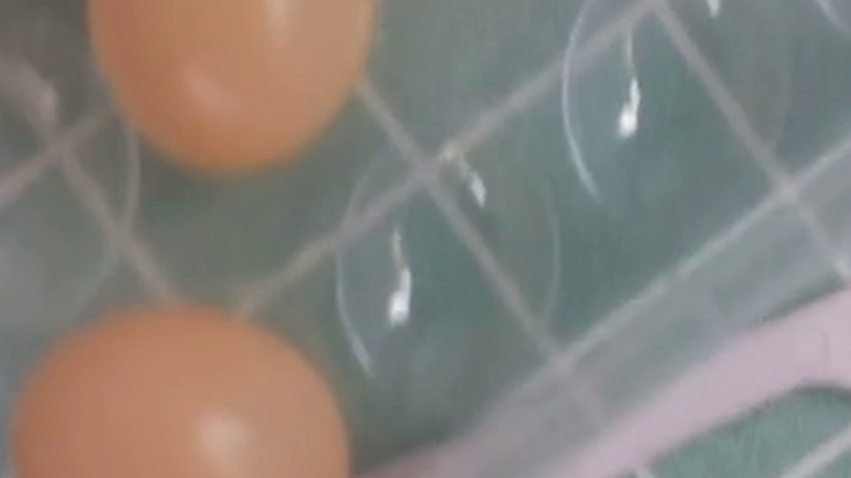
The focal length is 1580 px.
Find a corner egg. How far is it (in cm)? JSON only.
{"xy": [184, 450], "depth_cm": 23.9}
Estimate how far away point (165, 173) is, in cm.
28.3
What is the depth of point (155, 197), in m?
0.284
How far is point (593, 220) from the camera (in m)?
0.279
